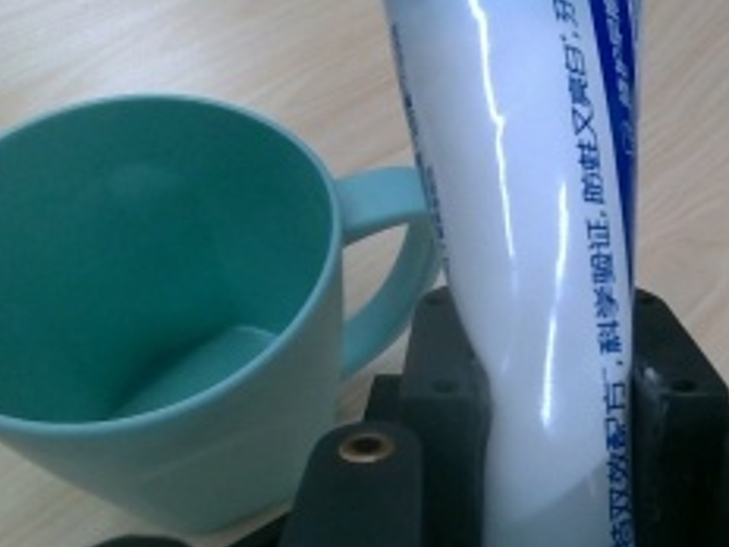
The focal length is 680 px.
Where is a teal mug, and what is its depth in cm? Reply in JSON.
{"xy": [117, 309], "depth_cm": 19.7}
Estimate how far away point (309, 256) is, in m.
0.192
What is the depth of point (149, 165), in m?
0.173
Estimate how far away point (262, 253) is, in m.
0.205
